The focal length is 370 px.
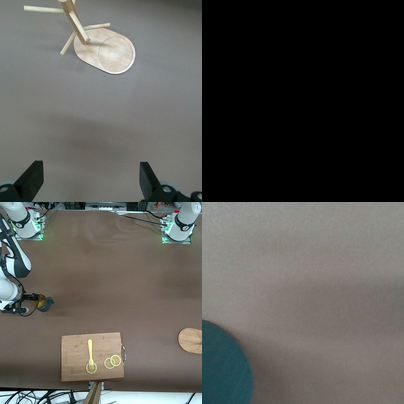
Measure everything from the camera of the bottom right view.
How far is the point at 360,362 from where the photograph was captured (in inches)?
8.34

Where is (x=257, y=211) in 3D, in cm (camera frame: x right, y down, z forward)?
(-2.4, -4.7, 19.8)

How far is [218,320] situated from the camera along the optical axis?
0.209m

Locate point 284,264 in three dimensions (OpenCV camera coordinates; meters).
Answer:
(-0.010, -0.020, 0.203)

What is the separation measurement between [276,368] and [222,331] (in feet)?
0.124

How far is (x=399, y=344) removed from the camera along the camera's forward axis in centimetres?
20.9

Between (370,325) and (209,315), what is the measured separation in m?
0.092

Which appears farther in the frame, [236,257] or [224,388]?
[236,257]

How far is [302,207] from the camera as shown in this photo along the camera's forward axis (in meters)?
0.197

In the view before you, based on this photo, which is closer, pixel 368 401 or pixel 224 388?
pixel 224 388

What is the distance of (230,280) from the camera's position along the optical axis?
0.671 ft

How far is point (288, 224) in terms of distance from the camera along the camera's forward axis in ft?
0.652

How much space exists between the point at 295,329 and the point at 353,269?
4.7 centimetres

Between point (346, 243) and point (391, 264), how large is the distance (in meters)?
0.027

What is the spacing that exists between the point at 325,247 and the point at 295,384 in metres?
0.081

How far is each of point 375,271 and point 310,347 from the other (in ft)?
0.183

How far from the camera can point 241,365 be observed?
198 millimetres

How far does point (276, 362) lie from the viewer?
213 mm

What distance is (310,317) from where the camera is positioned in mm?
208

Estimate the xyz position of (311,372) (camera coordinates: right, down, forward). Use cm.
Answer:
(0.5, 4.1, 21.3)
